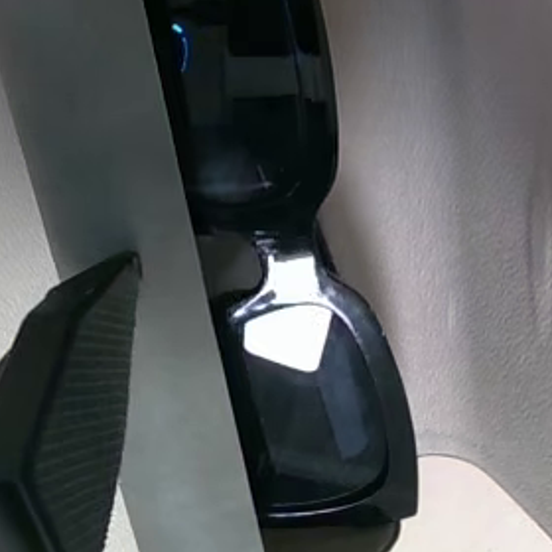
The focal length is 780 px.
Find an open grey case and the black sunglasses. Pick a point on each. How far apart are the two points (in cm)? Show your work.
Open grey case: at (470, 113), depth ≈ 15.4 cm
Black sunglasses: at (275, 251), depth ≈ 13.8 cm
Difference across the image ≈ 4.7 cm
Depth difference = 15.4 - 13.8 = 1.6 cm
Straight-line distance = √(difference across the image² + depth difference²) = √(4.7² + 1.6²) = 5.0 cm
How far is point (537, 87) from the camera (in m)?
0.134
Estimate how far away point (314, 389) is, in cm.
14.7
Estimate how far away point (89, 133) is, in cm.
12.4
